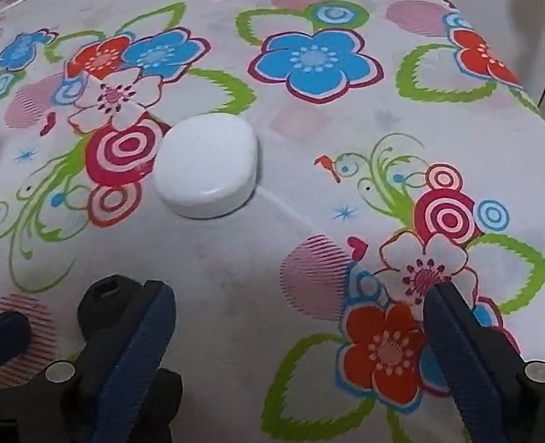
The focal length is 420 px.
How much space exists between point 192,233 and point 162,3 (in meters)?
0.261

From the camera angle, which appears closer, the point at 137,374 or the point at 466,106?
the point at 137,374

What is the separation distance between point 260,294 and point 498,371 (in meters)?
0.095

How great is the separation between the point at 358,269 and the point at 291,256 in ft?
0.086

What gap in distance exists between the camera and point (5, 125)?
0.246 meters

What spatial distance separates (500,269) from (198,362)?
0.119 m

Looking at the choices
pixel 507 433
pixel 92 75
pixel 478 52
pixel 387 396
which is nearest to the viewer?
pixel 507 433

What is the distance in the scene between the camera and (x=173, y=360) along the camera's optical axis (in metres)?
0.142

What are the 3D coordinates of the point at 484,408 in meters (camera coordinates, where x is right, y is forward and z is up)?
(0.043, 0.073, -0.041)

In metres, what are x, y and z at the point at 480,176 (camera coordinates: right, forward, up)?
(0.095, 0.173, 0.019)

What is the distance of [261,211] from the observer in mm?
177

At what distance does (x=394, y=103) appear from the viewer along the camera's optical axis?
0.689ft

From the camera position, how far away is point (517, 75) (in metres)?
0.709

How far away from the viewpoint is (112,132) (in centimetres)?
22.3

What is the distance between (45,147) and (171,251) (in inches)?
4.84

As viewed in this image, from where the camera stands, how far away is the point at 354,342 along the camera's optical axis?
0.453ft

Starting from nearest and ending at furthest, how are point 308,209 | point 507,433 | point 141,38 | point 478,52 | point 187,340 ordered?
point 507,433, point 187,340, point 308,209, point 478,52, point 141,38

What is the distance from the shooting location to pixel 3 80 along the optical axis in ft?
0.948

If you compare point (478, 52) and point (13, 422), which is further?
point (478, 52)

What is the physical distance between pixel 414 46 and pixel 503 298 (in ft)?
0.582

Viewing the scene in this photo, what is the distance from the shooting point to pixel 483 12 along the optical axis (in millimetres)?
600

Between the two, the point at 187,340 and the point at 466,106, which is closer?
the point at 187,340

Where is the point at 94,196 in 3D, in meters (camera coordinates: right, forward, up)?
(-0.088, 0.194, 0.011)
